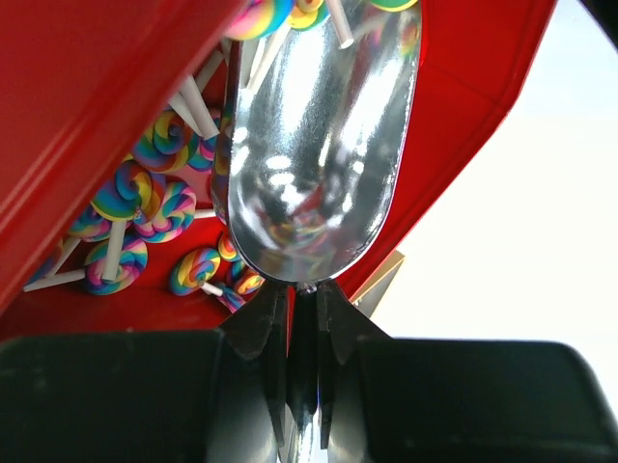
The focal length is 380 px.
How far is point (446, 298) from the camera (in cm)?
54.5
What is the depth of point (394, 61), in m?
0.116
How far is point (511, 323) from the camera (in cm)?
50.1
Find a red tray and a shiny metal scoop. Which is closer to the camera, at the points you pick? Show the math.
Red tray: at (73, 111), depth ≈ 5.5 cm
Shiny metal scoop: at (316, 140), depth ≈ 12.0 cm
Depths: 5.5 < 12.0
Closer: red tray
